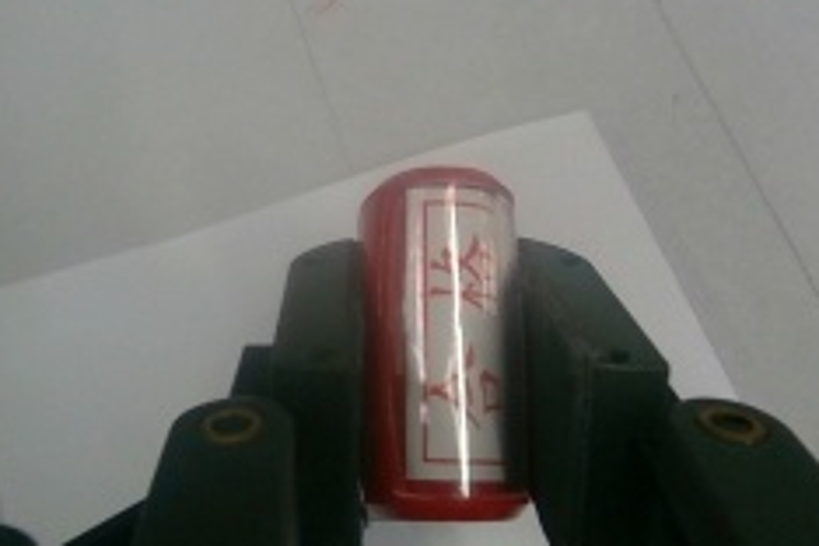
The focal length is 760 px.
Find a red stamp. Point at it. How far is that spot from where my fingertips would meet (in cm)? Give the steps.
Where the fingertips would meet: pixel (426, 306), depth ≈ 11.2 cm
Red stamp: pixel (442, 355), depth ≈ 9.1 cm
Ahead = object depth - fingertip depth = 9.1 - 11.2 = -2.1 cm
Right of the fingertips ≈ 0.0 cm
Down from the fingertips ≈ 0.5 cm
Straight-line distance = √(ahead² + right² + down²) = √((-2.1)² + 0.0² + 0.5²) = 2.2 cm
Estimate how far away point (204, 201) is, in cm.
17.8
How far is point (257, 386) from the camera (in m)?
0.083
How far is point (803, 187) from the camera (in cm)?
18.1
